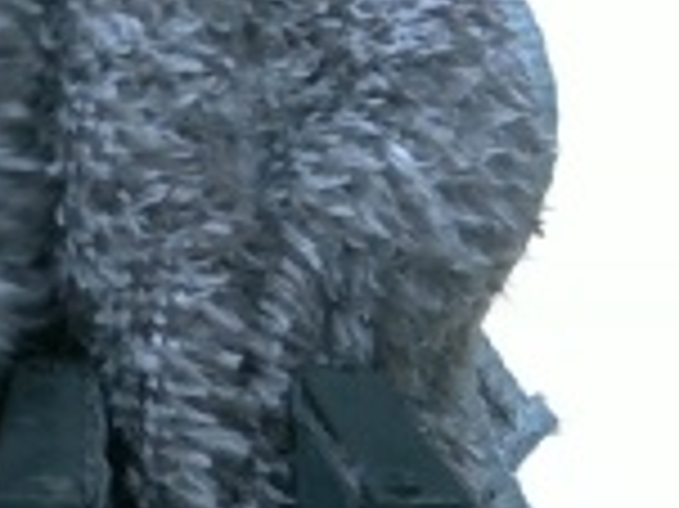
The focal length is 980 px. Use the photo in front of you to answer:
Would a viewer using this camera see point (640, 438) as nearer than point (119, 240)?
No

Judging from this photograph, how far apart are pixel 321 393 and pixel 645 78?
0.175 metres

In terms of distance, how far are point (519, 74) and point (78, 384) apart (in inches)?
2.16

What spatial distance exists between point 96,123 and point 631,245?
0.490ft

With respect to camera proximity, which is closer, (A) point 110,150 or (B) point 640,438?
(A) point 110,150

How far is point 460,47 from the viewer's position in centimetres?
10.7

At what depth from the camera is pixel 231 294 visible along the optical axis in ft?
0.299

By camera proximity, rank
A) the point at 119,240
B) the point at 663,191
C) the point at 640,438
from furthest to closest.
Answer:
1. the point at 663,191
2. the point at 640,438
3. the point at 119,240

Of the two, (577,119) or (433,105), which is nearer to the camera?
(433,105)

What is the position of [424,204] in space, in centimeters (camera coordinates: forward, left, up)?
(10.1, -0.8, 0.5)

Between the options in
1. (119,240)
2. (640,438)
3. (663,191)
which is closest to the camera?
(119,240)

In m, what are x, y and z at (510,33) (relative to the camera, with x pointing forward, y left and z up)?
(0.109, -0.016, 0.022)

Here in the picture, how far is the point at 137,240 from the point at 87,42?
0.77 inches

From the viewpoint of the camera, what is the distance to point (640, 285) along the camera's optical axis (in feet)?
0.693

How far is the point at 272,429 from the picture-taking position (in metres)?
0.089

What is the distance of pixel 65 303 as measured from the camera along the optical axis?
0.292 feet

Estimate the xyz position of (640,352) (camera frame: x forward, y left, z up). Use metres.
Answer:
(0.202, -0.055, -0.019)

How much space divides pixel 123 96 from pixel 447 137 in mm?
33

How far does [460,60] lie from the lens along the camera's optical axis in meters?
0.107

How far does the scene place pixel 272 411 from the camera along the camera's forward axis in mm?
90

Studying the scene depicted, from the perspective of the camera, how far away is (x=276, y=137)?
100 millimetres

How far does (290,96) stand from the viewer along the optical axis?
0.103m

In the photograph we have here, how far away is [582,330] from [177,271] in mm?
129
